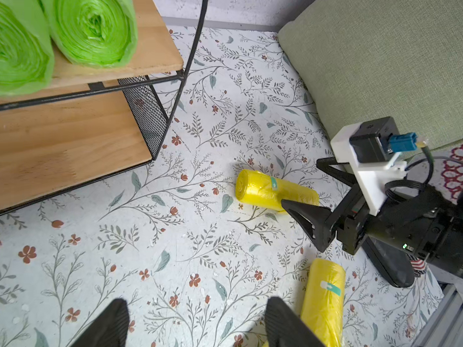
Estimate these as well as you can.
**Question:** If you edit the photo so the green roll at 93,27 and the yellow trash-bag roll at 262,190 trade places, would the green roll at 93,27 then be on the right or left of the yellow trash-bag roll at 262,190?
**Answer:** Right

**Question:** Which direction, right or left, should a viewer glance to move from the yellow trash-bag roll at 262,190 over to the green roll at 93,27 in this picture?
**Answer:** Left

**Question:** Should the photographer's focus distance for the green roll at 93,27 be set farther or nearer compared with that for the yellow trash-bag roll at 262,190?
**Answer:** Nearer

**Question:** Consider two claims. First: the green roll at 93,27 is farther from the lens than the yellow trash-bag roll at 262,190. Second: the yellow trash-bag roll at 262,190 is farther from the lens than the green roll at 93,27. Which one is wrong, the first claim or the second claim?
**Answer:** The first claim

